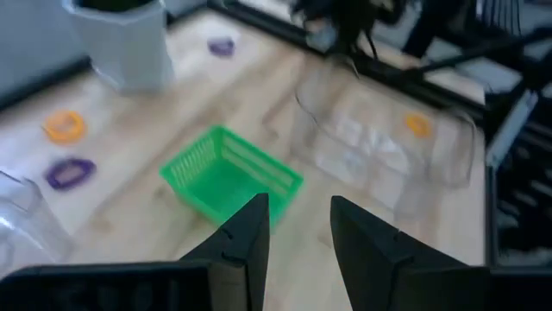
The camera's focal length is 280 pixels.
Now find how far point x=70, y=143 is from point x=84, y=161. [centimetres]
About 4.5 centimetres
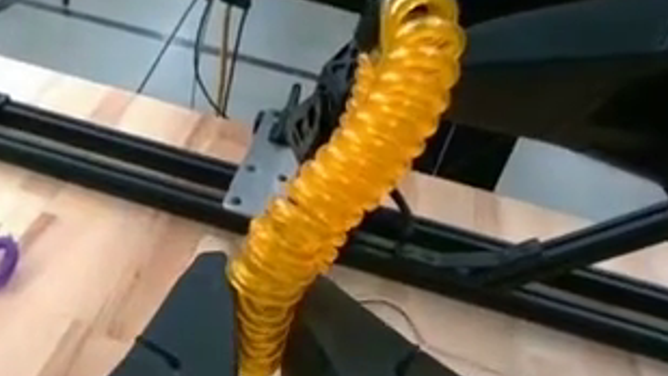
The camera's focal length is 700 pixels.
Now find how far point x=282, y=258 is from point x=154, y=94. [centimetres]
About 255.3 centimetres
